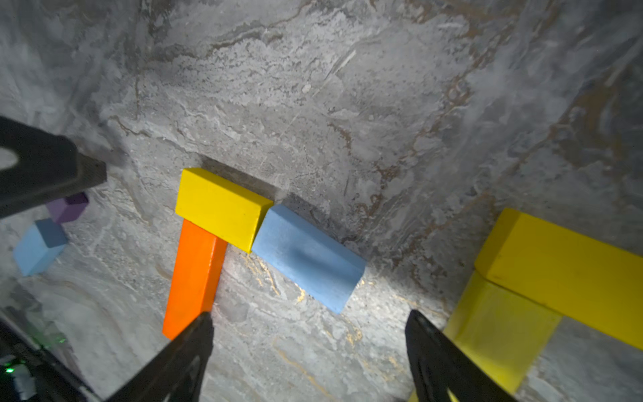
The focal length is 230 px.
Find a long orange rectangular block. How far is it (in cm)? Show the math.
Pixel: (202, 247)
Edges: (172, 278), (216, 287)
Size in the image = sqrt((216 - 172)**2 + (287 - 278)**2) = 45 px
Physical size ~ 3.1 cm
Depth = focal length * physical size / size in the image = 230 * 3.1 / 45 = 15.8 cm
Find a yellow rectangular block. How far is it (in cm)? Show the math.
Pixel: (224, 208)
Edges: (207, 230), (230, 182)
Size in the image = sqrt((230 - 207)**2 + (230 - 182)**2) = 53 px
Physical size ~ 3.2 cm
Depth = focal length * physical size / size in the image = 230 * 3.2 / 53 = 13.9 cm
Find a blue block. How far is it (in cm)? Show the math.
Pixel: (309, 257)
Edges: (260, 226), (353, 289)
Size in the image = sqrt((353 - 260)**2 + (289 - 226)**2) = 112 px
Physical size ~ 5.9 cm
Depth = focal length * physical size / size in the image = 230 * 5.9 / 112 = 12.1 cm
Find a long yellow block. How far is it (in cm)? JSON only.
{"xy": [568, 271], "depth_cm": 8.7}
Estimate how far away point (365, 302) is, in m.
0.131
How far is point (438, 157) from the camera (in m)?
0.109
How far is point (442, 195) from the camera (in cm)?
11.1
